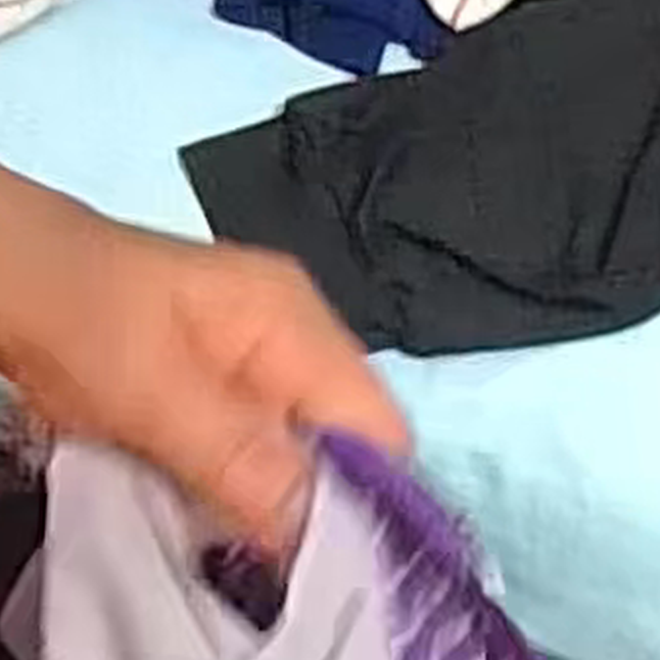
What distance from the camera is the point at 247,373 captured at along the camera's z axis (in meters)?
0.299

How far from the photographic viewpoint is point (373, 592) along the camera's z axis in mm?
303

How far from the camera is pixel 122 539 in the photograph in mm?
303

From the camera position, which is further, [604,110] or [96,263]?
[604,110]

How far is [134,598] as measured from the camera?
301mm

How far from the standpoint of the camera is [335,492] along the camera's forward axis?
0.982ft

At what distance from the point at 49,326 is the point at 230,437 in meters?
0.046

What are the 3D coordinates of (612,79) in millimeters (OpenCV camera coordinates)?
(126, -113, 613)

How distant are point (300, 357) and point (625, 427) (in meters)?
0.274

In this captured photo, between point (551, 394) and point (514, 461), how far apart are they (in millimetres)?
32

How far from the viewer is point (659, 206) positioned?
589mm

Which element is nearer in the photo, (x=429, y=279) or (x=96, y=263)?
(x=96, y=263)

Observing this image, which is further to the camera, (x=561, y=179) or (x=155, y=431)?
(x=561, y=179)

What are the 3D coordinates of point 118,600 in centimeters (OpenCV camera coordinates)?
(-4.6, 5.8, 30.4)

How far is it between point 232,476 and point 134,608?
36 millimetres

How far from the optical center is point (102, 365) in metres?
0.291

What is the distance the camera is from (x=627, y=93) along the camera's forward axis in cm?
61.0

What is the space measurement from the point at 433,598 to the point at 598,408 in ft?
0.850

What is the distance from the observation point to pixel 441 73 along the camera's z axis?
613 millimetres

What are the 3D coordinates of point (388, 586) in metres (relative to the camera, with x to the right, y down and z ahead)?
(0.012, 0.054, 0.304)

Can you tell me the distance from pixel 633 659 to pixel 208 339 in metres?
0.322
